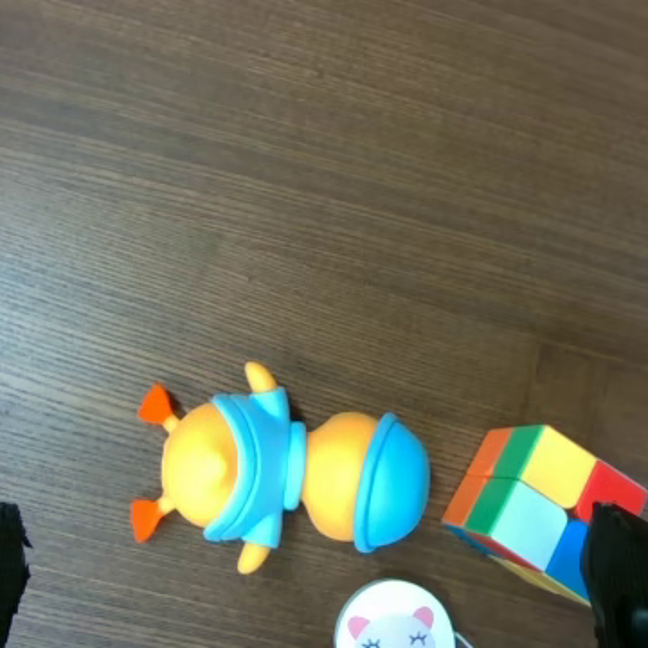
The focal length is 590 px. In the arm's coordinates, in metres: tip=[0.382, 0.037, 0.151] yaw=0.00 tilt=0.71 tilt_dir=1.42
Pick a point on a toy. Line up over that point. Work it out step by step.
Toy: at (247, 467)
Spot straight below the gripper: (259, 498)
Error right in the image ≈ -0.005 m
Error up in the image ≈ 0.011 m
Image right, in the arm's axes = (cos(yaw), sin(yaw)) = (cos(0.00), sin(0.00)) = (1.000, 0.000)
Image up, in the arm's axes = (-sin(yaw), cos(yaw)) = (0.000, 1.000)
Move = error right · image right + error up · image up = -0.005 · (1.000, 0.000) + 0.011 · (0.000, 1.000) = (-0.005, 0.011) m
New position = tip + move = (0.382, 0.037) + (-0.005, 0.011) = (0.377, 0.048) m
Length of the move = √((-0.005)² + 0.011²) = 0.012 m
Already lined up (within 0.02 m)? 0.012 < 0.02, so yes
